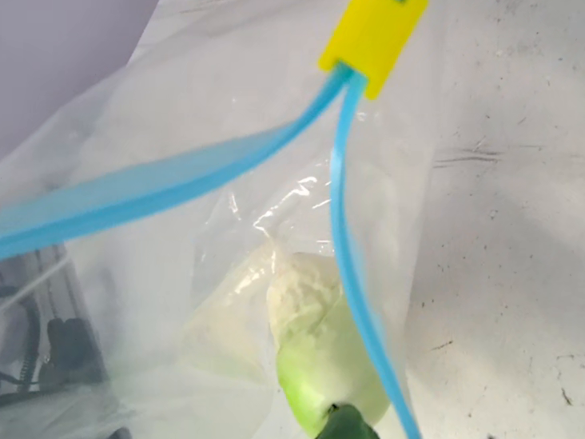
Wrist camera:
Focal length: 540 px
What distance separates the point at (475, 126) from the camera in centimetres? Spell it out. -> Twenty-seven centimetres
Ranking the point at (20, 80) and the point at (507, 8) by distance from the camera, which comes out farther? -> The point at (20, 80)
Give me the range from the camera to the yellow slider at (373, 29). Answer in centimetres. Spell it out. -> Ten centimetres
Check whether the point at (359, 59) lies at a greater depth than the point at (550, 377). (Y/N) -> N
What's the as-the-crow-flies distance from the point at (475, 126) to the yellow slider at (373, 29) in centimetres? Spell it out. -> Nineteen centimetres
